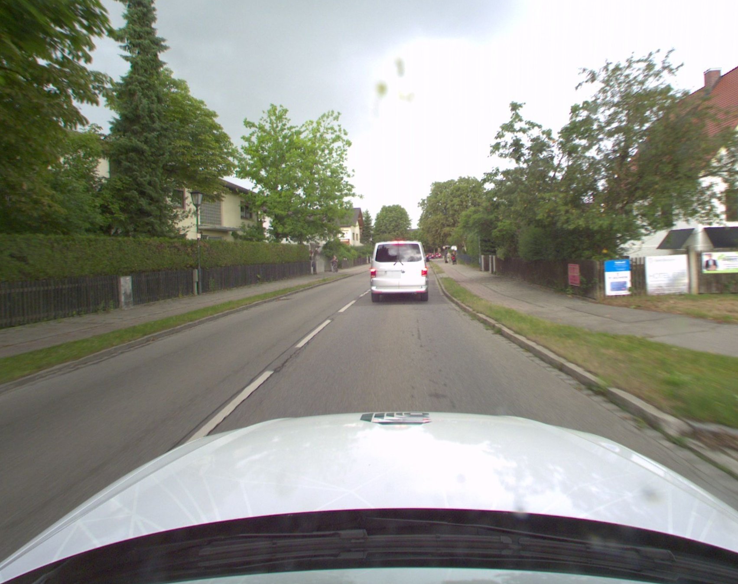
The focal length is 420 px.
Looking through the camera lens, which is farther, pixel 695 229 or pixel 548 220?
pixel 695 229

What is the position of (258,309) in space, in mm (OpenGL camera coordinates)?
(-3409, -503, -13380)

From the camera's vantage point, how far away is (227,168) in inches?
738

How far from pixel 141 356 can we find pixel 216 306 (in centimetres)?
582

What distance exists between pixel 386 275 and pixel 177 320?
19.0ft

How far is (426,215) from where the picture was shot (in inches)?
2598

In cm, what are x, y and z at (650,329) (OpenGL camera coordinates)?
(473, -62, -691)

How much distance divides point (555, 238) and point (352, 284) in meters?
11.4

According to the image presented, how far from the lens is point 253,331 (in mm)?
9411

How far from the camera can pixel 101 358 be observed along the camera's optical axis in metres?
7.60

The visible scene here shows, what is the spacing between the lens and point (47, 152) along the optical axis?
9.48 m

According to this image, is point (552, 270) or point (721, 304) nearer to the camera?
point (721, 304)

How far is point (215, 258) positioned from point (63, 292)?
297 inches

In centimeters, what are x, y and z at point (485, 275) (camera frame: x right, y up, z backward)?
(673, 96, -2396)

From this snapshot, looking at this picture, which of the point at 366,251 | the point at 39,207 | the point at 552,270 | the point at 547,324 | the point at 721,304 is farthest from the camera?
the point at 366,251

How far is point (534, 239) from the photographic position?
15.4m

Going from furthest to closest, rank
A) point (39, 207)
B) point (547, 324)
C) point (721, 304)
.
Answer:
point (39, 207) > point (721, 304) > point (547, 324)

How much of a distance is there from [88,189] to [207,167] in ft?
14.8

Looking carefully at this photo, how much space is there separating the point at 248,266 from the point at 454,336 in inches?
648

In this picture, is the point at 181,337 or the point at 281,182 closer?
the point at 181,337

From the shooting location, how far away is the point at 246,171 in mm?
31036

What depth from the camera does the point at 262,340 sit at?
8.02 m

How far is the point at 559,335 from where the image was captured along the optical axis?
6.69 meters
